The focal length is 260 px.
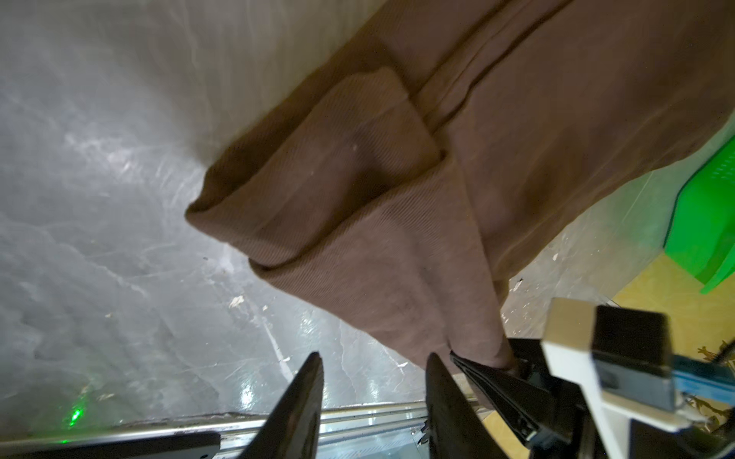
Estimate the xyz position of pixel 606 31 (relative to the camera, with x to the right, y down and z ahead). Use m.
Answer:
(0.137, -0.104, 0.148)

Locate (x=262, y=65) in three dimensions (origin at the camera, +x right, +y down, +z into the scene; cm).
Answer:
(-4.3, -5.9, 10.3)

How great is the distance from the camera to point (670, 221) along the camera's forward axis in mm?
477

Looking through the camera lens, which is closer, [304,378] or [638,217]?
[304,378]

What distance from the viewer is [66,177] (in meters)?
0.097

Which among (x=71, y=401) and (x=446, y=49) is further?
(x=71, y=401)

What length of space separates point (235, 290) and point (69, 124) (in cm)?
9.8

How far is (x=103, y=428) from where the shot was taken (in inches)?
6.65

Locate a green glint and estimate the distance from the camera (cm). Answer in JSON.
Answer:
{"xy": [75, 414], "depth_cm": 15.5}

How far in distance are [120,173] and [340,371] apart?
21.6 cm

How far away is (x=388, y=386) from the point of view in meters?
0.299

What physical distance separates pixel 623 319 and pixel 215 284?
0.220m

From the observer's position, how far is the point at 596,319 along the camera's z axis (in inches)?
5.36

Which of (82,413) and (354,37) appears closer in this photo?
(354,37)

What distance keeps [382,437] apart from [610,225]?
1.439ft

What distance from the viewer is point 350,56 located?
0.365 feet

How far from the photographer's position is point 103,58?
0.086 m

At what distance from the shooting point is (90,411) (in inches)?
6.21
